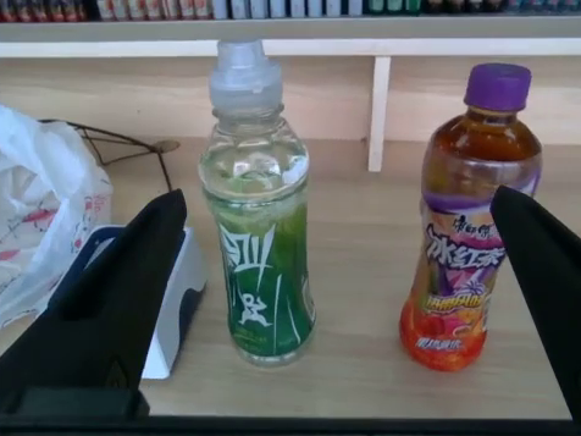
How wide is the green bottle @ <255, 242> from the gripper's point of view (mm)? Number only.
58
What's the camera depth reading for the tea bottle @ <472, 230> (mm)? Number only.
219
